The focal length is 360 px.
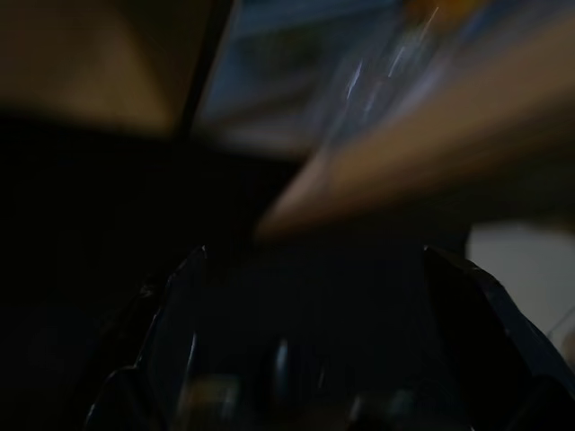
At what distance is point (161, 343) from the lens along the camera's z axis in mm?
73

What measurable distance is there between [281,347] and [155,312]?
64.7 centimetres

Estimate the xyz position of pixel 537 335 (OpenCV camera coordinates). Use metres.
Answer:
(0.049, 0.023, 0.070)

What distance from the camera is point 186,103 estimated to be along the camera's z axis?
59.3 cm

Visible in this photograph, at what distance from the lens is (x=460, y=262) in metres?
0.095

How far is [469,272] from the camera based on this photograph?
89mm

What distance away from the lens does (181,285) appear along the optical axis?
87mm

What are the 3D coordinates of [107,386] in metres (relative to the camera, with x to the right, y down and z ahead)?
(-0.032, 0.030, 0.064)

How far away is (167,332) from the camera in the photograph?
0.251ft

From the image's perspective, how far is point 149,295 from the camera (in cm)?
8.0

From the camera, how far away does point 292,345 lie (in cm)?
69.0

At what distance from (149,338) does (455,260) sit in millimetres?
78

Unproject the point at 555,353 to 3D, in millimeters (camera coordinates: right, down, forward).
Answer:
(50, 25, 67)

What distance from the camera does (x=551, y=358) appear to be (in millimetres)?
66
